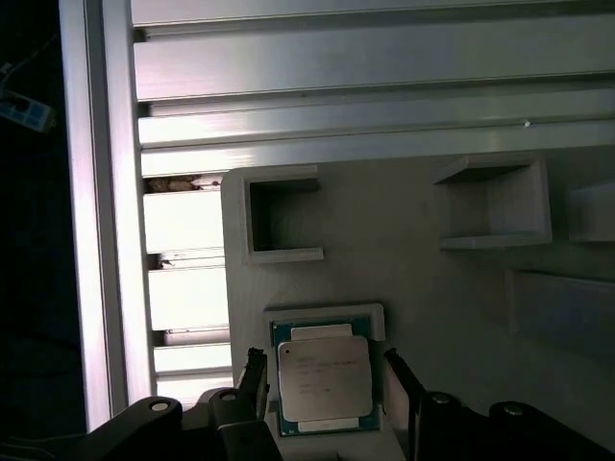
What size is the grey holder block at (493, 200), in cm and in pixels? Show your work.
True size ≈ 4.7 cm
Opposite edges: (446, 204), (547, 196)
Size in the image = √((547 − 446)² + (204 − 196)²) = 101 px
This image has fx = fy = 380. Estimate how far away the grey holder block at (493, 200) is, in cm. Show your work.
Depth = focal length × true size ÷ size in the image = 380 × 4.7 ÷ 101 = 17.7 cm
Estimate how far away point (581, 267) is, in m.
0.193
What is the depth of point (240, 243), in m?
0.192
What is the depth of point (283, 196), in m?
0.192
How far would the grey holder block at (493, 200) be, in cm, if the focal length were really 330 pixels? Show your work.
Depth = focal length × true size ÷ size in the image = 330 × 4.7 ÷ 101 = 15.4 cm
